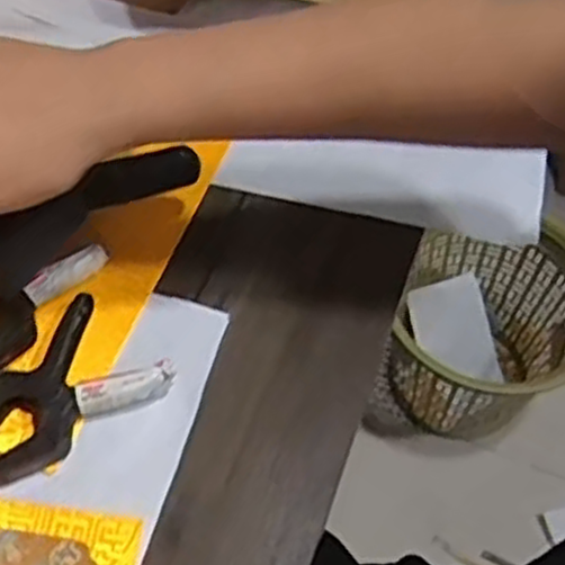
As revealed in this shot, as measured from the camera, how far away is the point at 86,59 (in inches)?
14.39

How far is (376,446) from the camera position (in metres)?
1.21

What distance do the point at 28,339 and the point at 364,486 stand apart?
0.81 metres

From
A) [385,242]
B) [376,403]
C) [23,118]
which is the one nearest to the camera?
[23,118]

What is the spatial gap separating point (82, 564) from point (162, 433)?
0.254ft

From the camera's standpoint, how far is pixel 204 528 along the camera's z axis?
45.0cm

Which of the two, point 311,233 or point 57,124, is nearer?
point 57,124

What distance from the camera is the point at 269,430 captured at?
1.545ft

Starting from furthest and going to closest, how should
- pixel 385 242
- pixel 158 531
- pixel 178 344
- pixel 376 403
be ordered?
pixel 376 403 > pixel 385 242 > pixel 178 344 > pixel 158 531

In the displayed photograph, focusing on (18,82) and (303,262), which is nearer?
(18,82)

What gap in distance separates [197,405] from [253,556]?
3.23 inches

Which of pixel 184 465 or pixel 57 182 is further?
pixel 184 465

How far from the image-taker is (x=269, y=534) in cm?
45.1

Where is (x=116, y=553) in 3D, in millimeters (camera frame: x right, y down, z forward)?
(-84, 136, 438)

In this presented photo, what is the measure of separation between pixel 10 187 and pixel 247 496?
20.6 cm

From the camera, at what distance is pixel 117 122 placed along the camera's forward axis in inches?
14.48

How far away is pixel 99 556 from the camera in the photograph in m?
0.44

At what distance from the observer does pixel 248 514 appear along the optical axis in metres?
0.46

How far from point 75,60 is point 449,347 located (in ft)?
3.21

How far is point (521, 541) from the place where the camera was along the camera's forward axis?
1235mm

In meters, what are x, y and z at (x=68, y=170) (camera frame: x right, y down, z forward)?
(-0.096, -0.050, 0.372)

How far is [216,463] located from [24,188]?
0.18 meters

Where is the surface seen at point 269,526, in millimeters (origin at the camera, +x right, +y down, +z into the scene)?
(-8, 124, 453)
